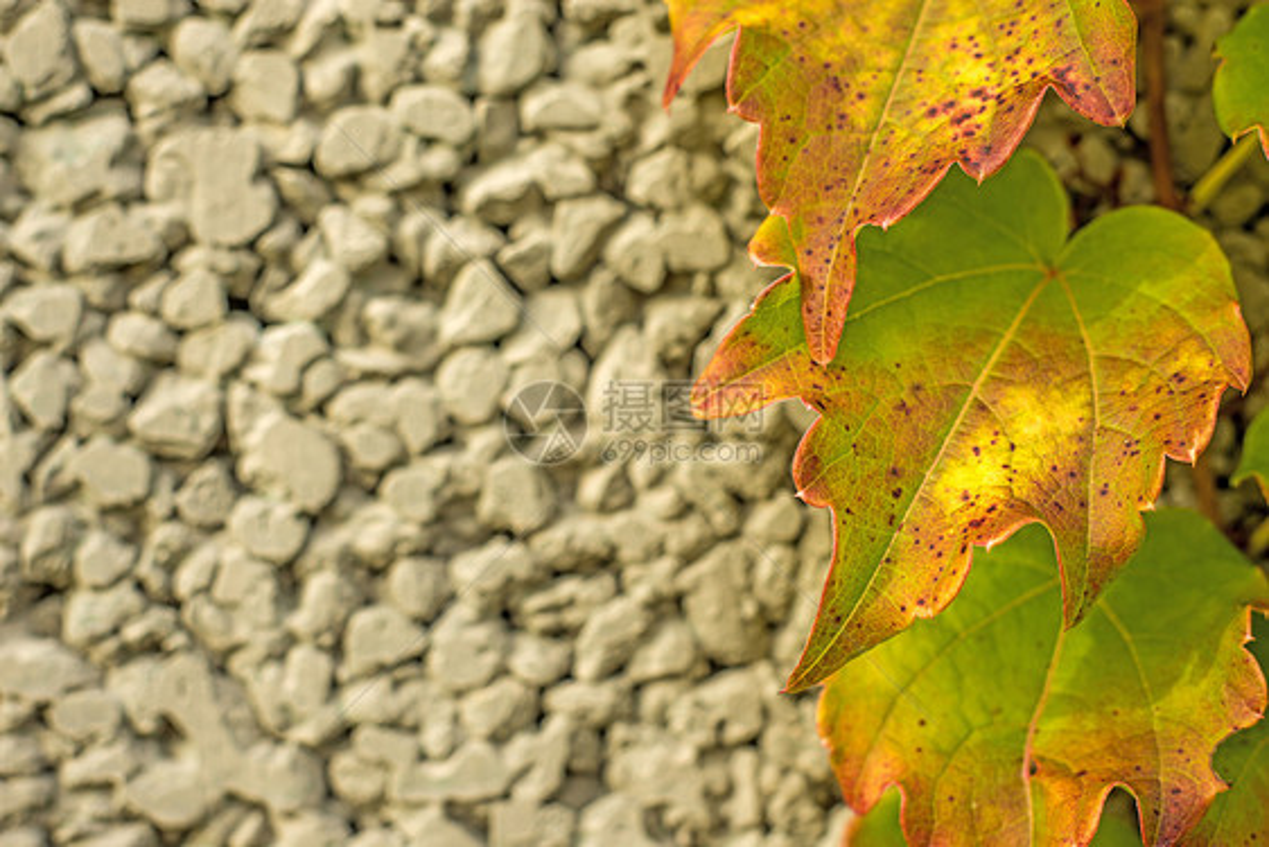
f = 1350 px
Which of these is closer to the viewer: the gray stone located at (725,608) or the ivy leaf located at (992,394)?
The ivy leaf
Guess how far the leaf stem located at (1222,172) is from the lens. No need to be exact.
24 centimetres
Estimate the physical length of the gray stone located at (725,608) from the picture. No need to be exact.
2 centimetres
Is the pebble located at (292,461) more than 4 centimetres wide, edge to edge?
No
